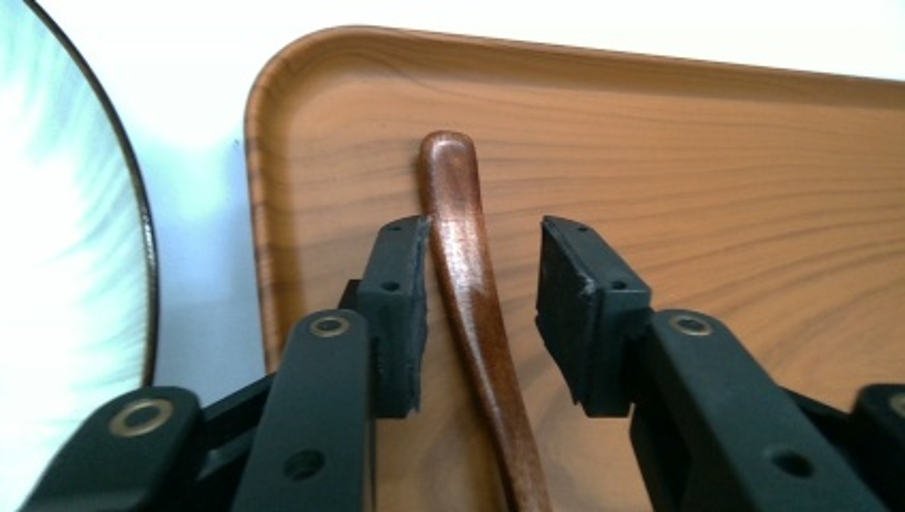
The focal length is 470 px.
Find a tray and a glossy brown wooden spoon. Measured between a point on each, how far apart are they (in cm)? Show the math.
Tray: pixel (726, 165), depth: about 17.4 cm
Glossy brown wooden spoon: pixel (447, 163), depth: about 11.9 cm
Offset across the image: about 10.5 cm
Depth offset = 17.4 - 11.9 = 5.5 cm
Total distance = sqrt(offset across the image^2 + depth offset^2) = sqrt(10.5^2 + 5.5^2) = 11.9 cm
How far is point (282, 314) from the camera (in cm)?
9.4
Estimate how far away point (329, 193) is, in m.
0.113
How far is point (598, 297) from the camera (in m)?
0.075
